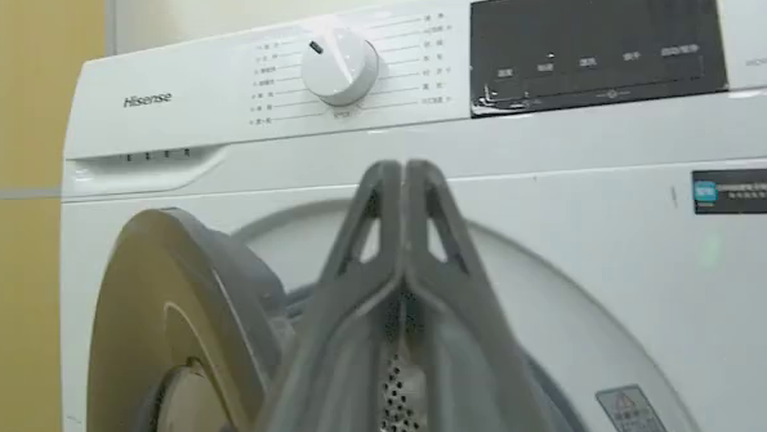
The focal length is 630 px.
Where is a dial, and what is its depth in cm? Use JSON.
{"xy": [338, 67], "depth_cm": 45.8}
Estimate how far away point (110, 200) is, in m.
0.56
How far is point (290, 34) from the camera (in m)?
0.49
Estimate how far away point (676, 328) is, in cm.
35.7
